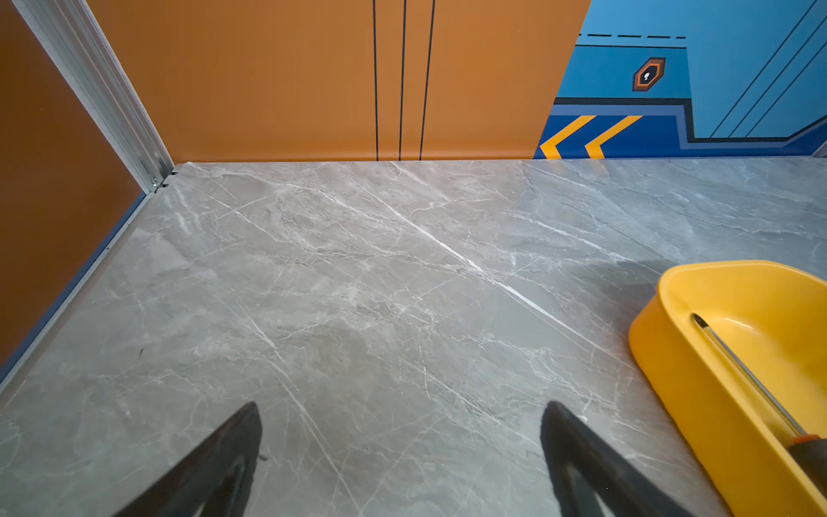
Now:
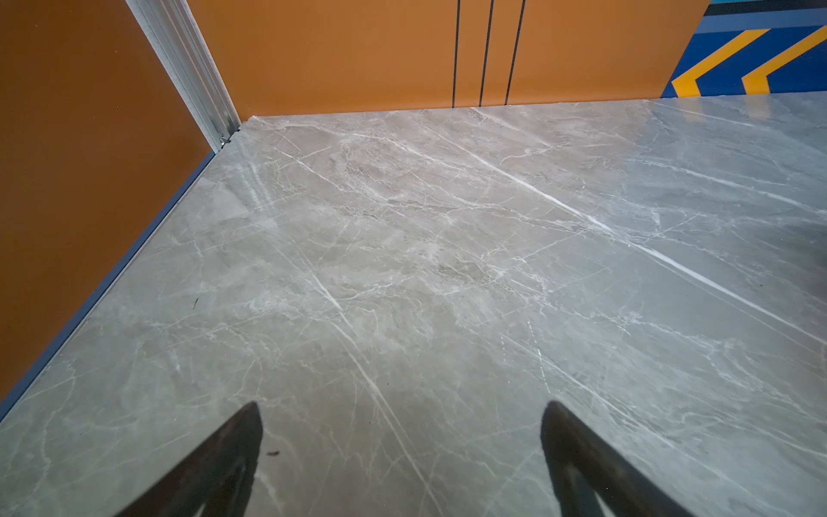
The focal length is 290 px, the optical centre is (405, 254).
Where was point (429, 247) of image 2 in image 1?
[350, 290]
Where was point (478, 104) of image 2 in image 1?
[398, 157]
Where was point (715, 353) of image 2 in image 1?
[534, 358]
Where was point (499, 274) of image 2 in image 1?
[401, 310]
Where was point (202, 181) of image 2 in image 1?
[137, 232]
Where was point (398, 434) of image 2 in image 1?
[320, 441]
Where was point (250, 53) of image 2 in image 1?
[184, 105]
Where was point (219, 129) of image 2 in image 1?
[150, 171]
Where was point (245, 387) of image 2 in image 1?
[193, 421]
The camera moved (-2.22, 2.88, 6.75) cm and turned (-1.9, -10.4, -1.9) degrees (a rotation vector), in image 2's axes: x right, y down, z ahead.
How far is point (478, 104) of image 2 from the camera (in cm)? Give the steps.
Same point in image 1: (398, 157)
Lens distortion: small, but non-square pixels can throw off triangulation
Depth by eye ≈ 40.7 cm
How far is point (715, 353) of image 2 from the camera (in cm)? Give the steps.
Same point in image 1: (534, 358)
Lens distortion: small
With the camera's turn undone = (534, 358) rotated by (1.9, 10.4, 1.9) degrees = (597, 363)
Shift in x = 597 − 715 = -118 px
Pixels from centre = 597 − 405 = 192 px
Depth = (focal length × move right − pixels from centre × move ahead) ÷ shift = (290 × (-2.22) − 192 × 6.75) ÷ (-118) = (-643.8 − 1296) ÷ (-118) = -1939.8 ÷ (-118) = 16.4 cm
